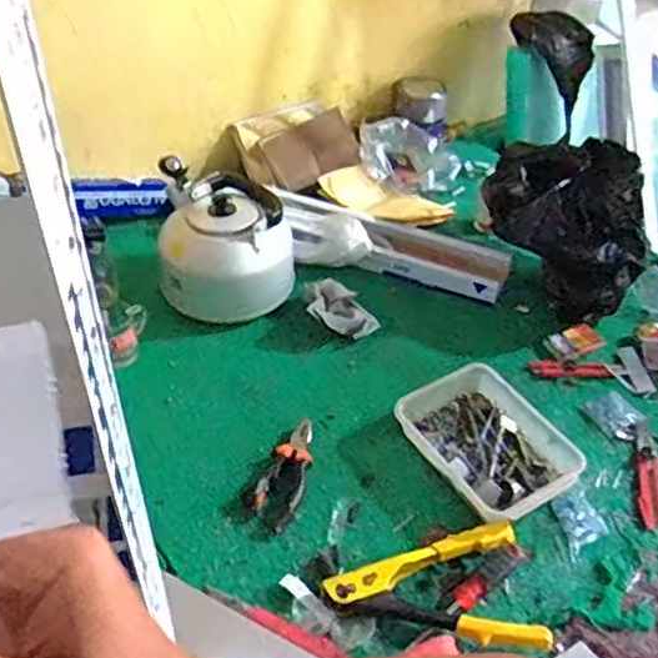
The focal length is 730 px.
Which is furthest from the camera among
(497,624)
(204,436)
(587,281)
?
(587,281)

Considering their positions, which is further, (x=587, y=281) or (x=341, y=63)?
(x=341, y=63)

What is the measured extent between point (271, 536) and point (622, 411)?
55.9cm

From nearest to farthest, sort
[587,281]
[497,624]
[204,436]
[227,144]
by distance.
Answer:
[497,624]
[204,436]
[587,281]
[227,144]

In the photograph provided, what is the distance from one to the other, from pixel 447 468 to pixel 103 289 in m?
0.643

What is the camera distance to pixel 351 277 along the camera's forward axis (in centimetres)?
133.6

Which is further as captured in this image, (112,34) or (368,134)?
(368,134)

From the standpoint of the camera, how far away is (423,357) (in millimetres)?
1169

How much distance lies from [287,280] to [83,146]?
0.505 metres

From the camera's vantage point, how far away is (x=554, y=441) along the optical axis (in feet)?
3.304

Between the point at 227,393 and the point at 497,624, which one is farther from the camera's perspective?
the point at 227,393

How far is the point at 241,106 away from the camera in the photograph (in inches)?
58.08

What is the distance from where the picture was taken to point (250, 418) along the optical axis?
42.30 inches

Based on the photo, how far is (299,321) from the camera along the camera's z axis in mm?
1192

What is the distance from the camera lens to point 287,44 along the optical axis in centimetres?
147.7

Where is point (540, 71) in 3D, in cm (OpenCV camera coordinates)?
(48.8, -59.5, 169.1)

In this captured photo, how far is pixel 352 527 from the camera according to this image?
36.89 inches

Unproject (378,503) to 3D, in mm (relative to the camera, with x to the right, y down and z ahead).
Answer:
(66, 231, 966)

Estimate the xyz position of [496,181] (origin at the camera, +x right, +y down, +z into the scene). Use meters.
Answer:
(0.279, -0.245, 1.219)

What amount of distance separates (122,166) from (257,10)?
0.393 m

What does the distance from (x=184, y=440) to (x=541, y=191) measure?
2.257 feet

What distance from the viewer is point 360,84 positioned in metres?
1.603

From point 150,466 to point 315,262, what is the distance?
19.97 inches
